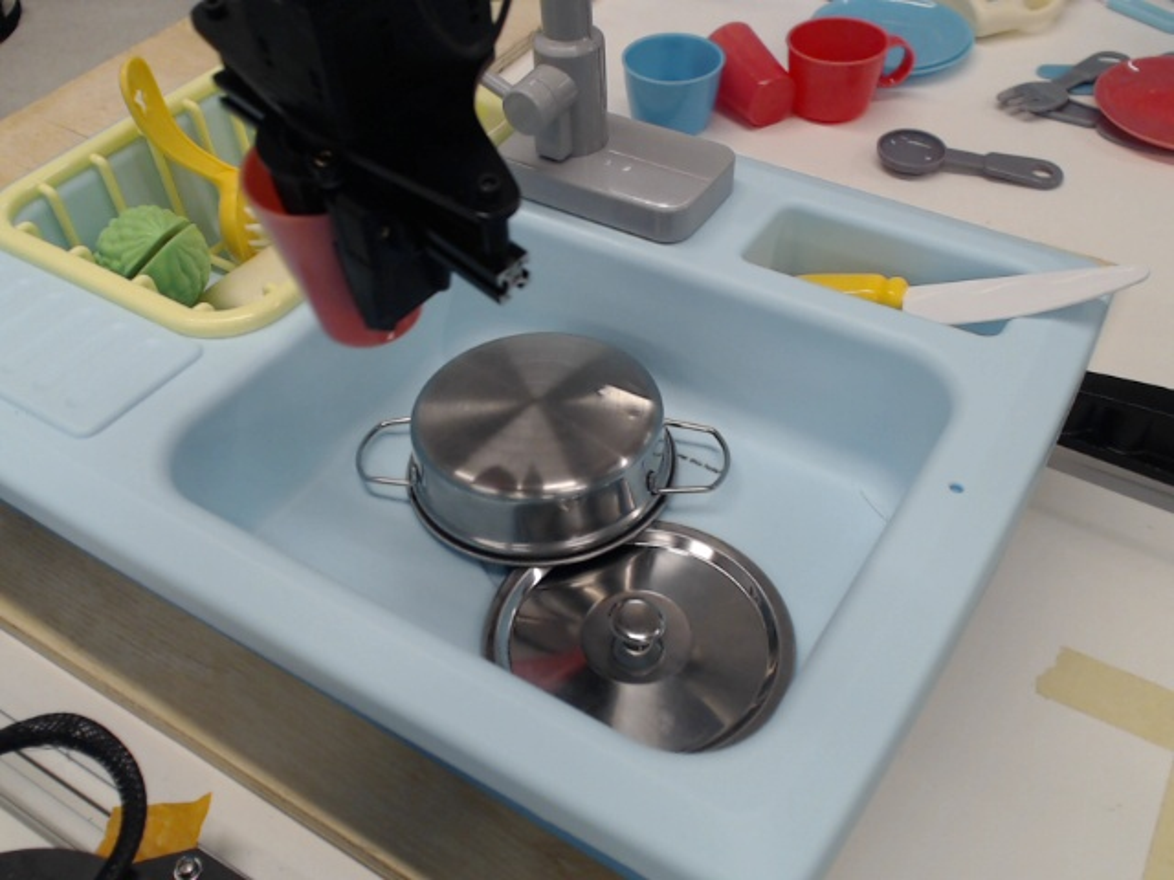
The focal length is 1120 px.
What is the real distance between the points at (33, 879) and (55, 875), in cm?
0.5
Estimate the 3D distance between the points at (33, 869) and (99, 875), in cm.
1.6
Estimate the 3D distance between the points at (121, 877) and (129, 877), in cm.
0.2
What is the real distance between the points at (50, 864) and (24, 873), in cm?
0.6
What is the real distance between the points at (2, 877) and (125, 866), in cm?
2.8
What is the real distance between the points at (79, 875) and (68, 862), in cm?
0.5
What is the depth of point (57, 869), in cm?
26.3
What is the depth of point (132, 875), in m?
0.262
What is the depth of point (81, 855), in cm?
26.6
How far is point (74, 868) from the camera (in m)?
0.264
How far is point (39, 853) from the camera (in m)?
0.266
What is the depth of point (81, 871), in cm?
26.3
